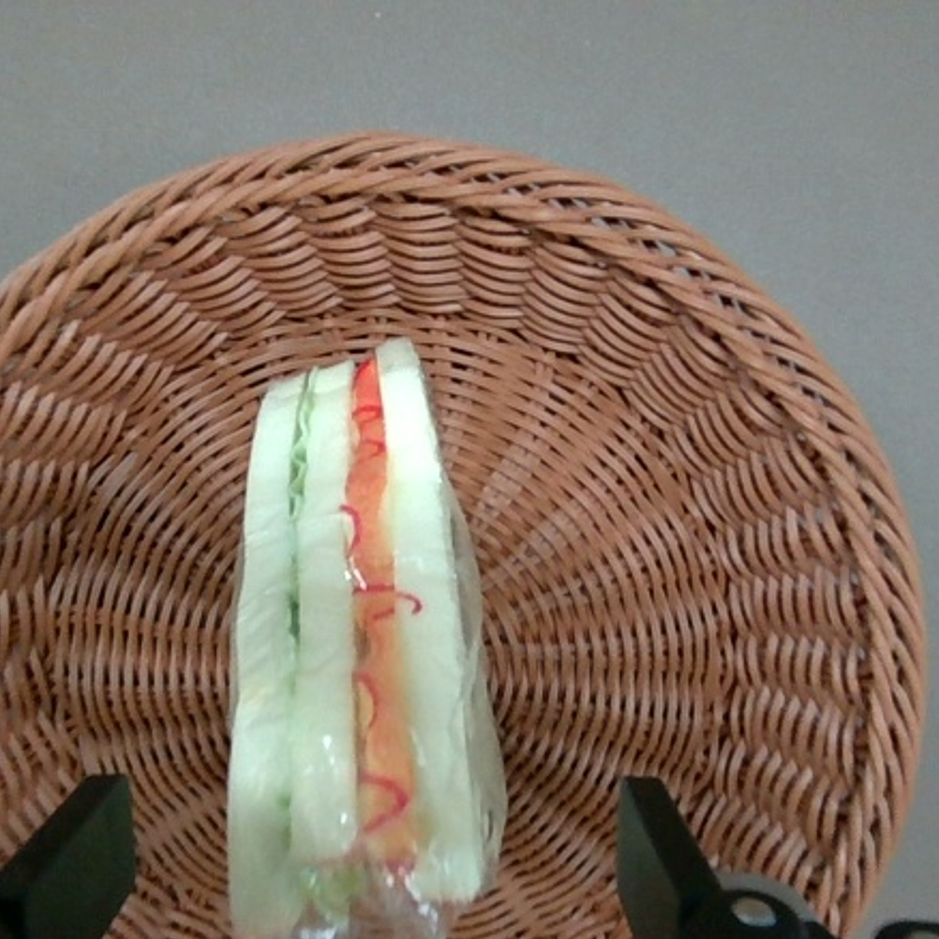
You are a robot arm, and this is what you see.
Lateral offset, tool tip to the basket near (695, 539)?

3.6 inches to the right.

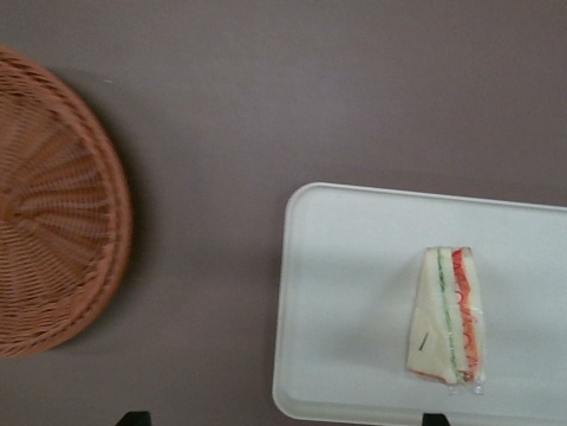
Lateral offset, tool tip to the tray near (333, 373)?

1.0 inches to the right.

